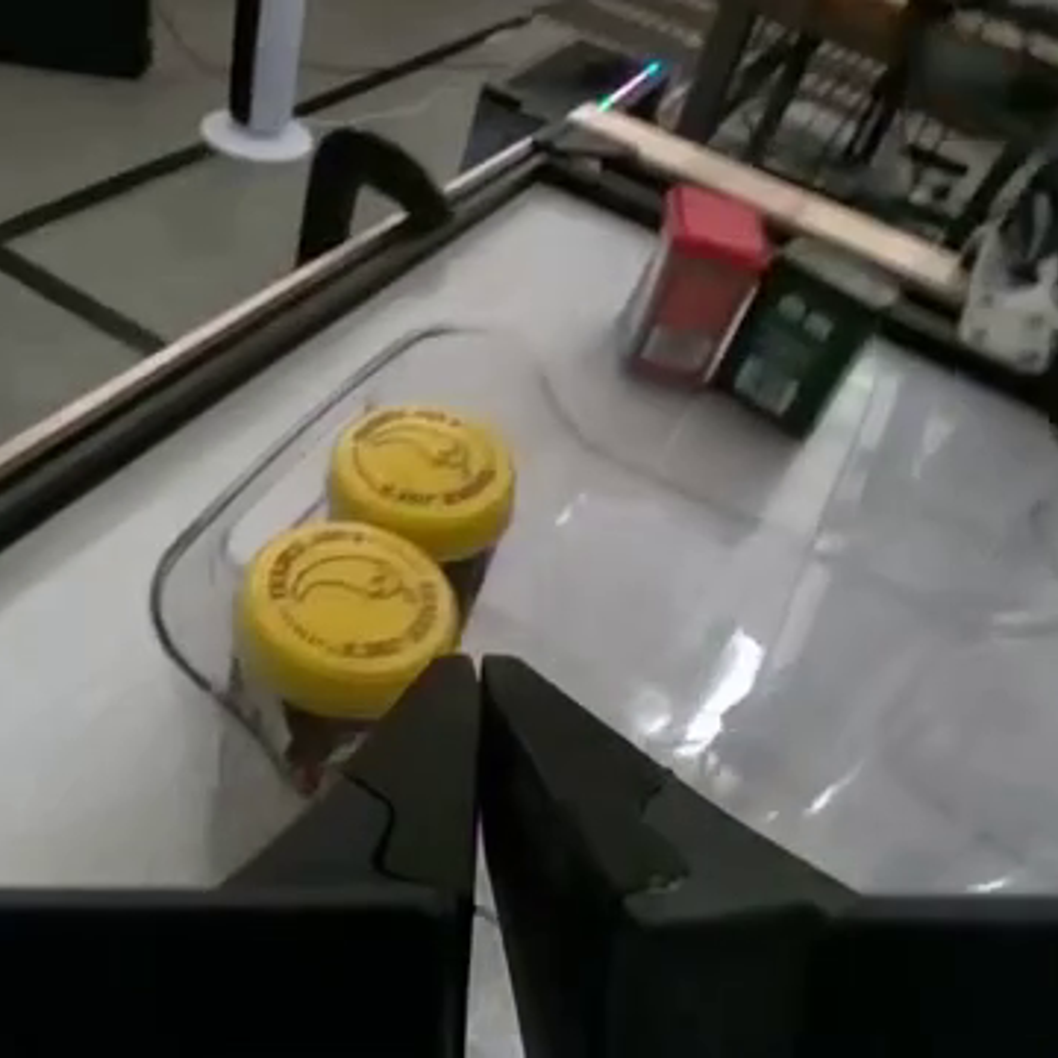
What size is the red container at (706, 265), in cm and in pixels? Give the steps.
Actual span ≈ 9.2 cm
Opposite edges: (668, 379), (727, 197)
Apparent span = √((727 - 668)² + (379 - 197)²) = 191 px
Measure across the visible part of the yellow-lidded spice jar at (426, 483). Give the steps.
Actual span ≈ 4.8 cm
Opposite edges: (350, 427), (499, 536)
Apparent span = √((499 - 350)² + (536 - 427)²) = 185 px
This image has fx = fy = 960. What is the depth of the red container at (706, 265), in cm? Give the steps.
Distance = focal length × actual span / apparent span = 960 × 9.2 / 191 = 46.2 cm
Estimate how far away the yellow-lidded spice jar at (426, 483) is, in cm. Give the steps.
Distance = focal length × actual span / apparent span = 960 × 4.8 / 185 = 24.9 cm
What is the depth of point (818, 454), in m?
0.477
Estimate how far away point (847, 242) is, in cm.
63.3
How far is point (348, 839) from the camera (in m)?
0.064
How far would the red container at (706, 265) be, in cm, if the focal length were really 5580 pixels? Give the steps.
Distance = focal length × actual span / apparent span = 5580 × 9.2 / 191 = 268.8 cm
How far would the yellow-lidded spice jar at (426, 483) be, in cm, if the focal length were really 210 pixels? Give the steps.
Distance = focal length × actual span / apparent span = 210 × 4.8 / 185 = 5.4 cm
